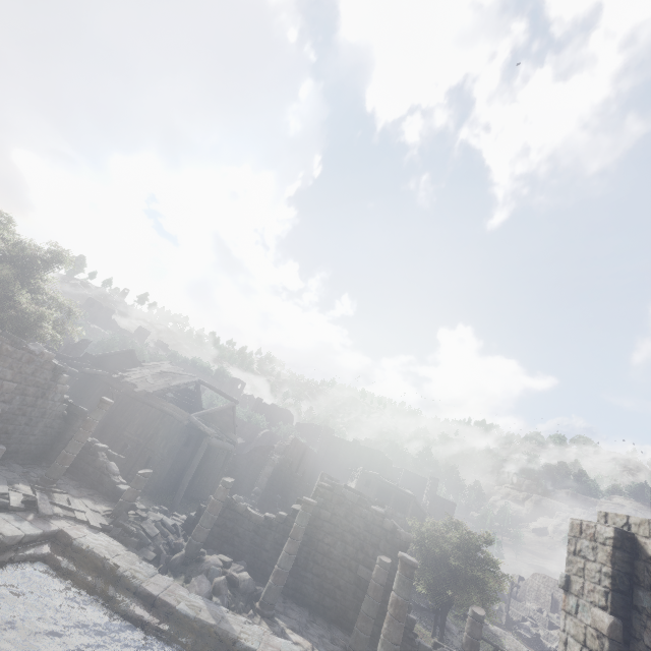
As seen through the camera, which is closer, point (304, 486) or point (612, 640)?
point (612, 640)

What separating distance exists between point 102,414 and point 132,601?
26.7ft

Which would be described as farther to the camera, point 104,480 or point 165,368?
point 165,368

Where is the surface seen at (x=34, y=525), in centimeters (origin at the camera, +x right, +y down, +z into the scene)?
(-867, 595, 969)

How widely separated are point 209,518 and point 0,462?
30.9 ft

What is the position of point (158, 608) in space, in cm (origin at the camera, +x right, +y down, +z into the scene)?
(-477, 808, 928)

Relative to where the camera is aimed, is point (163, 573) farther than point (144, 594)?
Yes

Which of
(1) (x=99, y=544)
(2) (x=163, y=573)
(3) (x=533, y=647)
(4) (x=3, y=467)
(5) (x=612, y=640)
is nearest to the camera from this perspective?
(5) (x=612, y=640)

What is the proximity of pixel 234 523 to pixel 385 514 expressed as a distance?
7052mm

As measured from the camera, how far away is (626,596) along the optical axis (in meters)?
5.95

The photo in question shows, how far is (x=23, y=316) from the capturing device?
19.0 m

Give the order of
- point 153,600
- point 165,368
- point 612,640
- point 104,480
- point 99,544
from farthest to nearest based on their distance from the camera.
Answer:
1. point 165,368
2. point 104,480
3. point 99,544
4. point 153,600
5. point 612,640

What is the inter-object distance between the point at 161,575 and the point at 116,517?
12.7 ft

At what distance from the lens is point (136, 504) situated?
51.1 ft

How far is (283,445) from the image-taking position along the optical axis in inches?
1517

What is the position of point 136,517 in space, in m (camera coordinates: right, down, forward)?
(-7.70, 7.83, 13.29)

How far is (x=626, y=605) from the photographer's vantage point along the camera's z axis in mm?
5902

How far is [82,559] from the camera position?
9.79 meters

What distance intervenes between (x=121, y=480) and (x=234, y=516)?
6.21 meters

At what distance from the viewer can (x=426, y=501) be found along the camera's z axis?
179ft

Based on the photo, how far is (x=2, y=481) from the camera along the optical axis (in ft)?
39.5

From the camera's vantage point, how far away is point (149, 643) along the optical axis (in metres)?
8.30

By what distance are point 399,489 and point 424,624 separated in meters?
12.8
